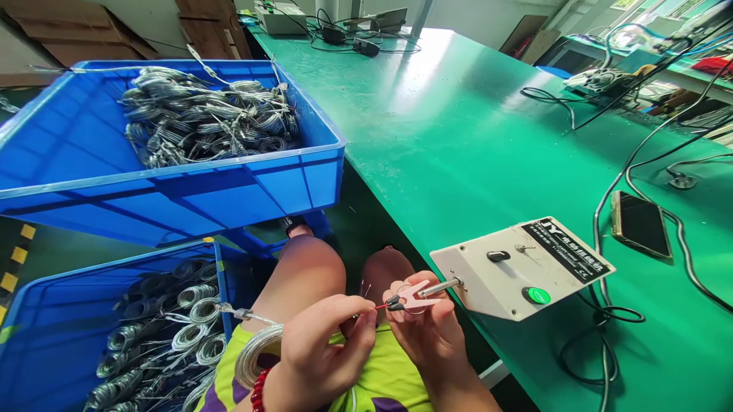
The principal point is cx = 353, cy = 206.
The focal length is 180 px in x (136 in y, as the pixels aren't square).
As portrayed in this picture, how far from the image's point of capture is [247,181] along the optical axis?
260 mm

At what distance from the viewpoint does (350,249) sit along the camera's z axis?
993 mm

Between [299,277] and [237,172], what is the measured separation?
217 mm

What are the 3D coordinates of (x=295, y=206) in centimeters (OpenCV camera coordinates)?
(-13.5, 0.1, 42.3)

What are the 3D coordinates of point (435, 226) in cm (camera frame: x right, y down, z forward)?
(11.8, 3.9, 26.4)

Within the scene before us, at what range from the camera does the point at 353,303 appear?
0.502 ft

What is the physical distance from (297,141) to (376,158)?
305 mm

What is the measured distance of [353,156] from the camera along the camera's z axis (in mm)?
340

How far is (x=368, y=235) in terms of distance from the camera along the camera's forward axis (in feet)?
3.424

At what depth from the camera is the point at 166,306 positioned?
75.7 cm

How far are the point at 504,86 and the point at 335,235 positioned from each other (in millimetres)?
1062

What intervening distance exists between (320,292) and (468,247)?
0.213 metres

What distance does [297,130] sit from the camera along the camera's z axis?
516 mm

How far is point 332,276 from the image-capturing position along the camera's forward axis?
28.2 centimetres

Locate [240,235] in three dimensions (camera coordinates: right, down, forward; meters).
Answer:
(-0.424, 0.147, 0.678)

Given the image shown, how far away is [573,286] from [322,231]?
29.93 inches

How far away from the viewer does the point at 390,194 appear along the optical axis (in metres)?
0.293
